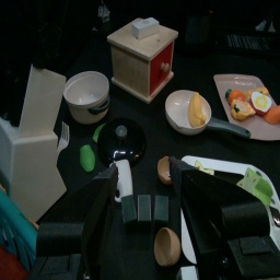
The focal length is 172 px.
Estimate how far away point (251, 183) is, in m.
0.270
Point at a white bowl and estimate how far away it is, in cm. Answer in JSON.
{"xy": [87, 93], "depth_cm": 46.5}
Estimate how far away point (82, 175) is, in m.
0.352
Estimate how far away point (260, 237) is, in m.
0.071
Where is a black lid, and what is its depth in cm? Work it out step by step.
Pixel: (122, 140)
Endpoints: (97, 143), (145, 139)
Span in the image = √((145 − 97)² + (143 − 139)²) = 48 px
True span ≈ 10.4 cm
Distance = focal length × true span ÷ span in the image = 172 × 10.4 ÷ 48 = 37.3 cm
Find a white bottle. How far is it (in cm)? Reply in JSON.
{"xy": [124, 175], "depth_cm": 31.5}
